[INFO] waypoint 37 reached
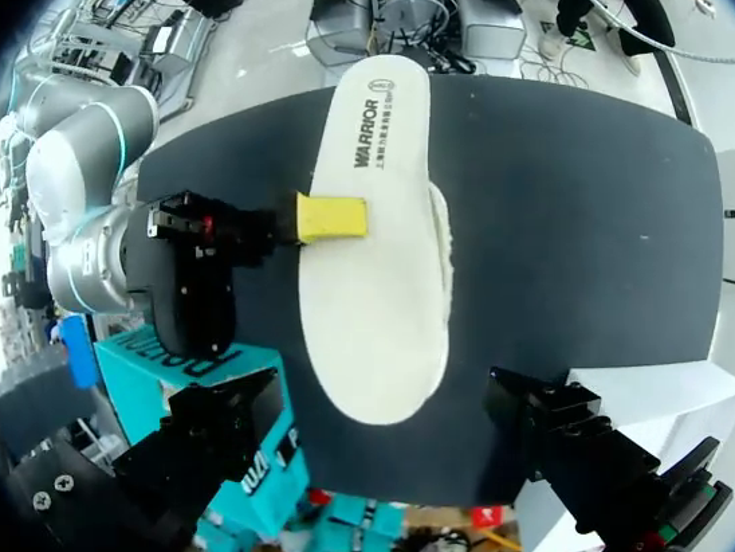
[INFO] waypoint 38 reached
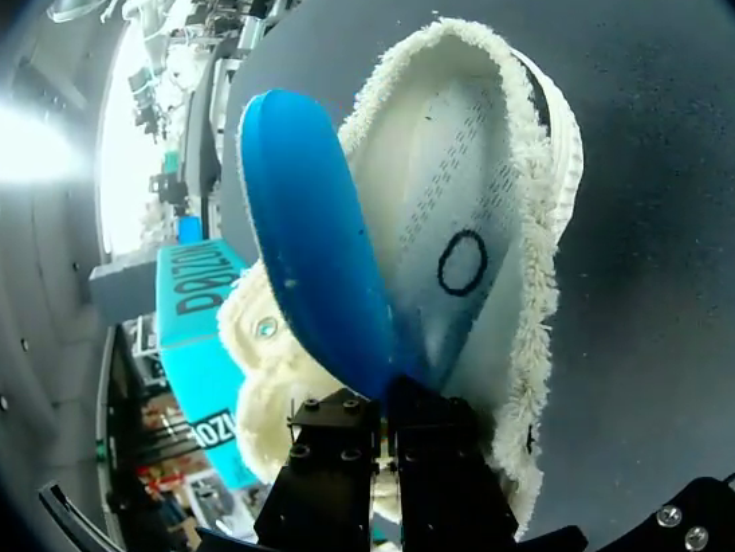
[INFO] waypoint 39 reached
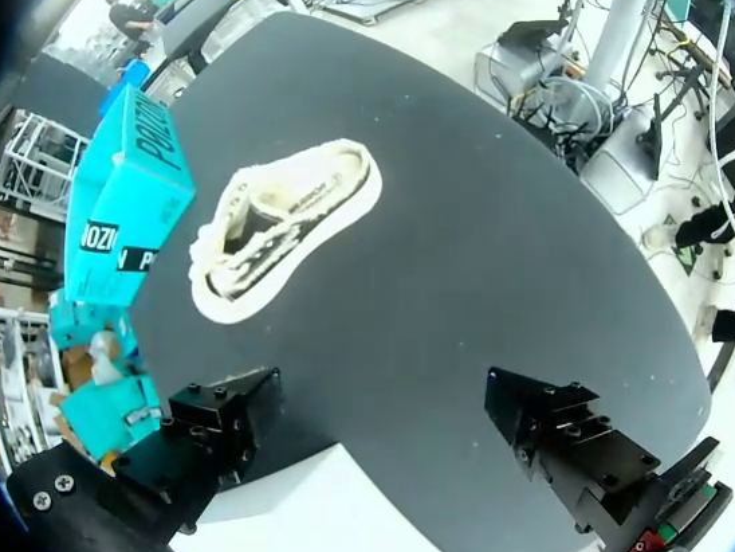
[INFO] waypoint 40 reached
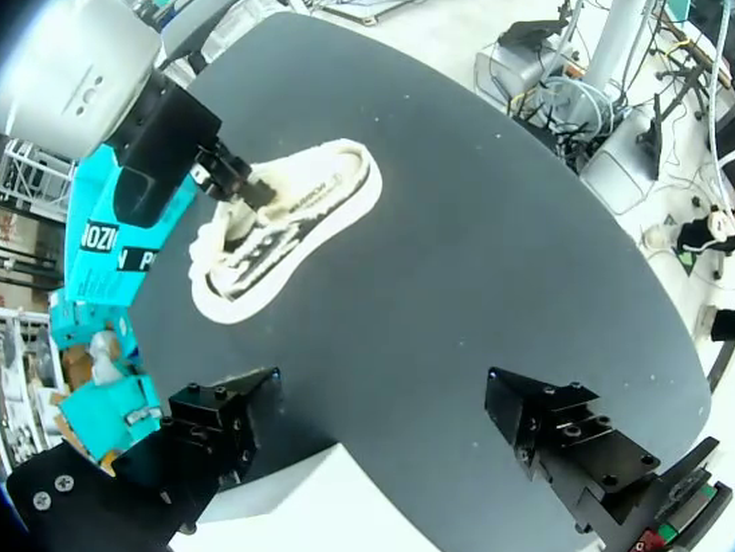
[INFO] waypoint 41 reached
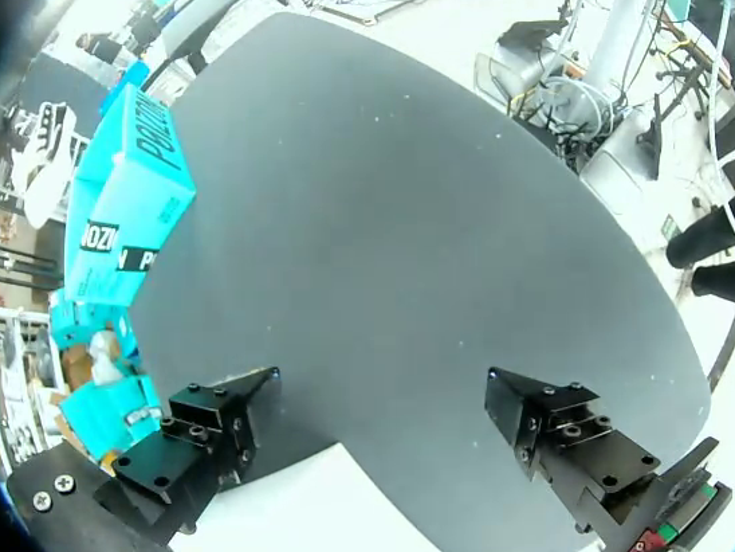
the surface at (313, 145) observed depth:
13 inches
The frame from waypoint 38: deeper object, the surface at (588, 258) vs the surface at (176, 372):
The surface at (176, 372)
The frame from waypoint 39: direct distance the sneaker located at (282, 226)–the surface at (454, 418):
9 inches
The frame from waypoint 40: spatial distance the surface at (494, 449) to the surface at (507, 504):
3 inches
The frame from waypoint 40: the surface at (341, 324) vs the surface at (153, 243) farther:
The surface at (153, 243)
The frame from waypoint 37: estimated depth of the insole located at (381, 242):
6 inches
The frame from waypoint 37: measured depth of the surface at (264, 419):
3 inches
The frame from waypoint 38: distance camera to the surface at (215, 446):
11 inches
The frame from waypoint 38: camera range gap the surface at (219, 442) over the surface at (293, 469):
8 inches
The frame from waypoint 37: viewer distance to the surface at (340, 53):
34 inches
